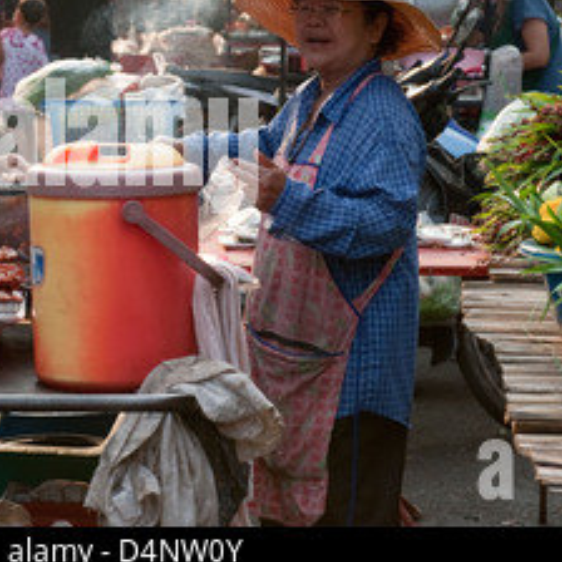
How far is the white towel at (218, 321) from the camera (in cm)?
302.7
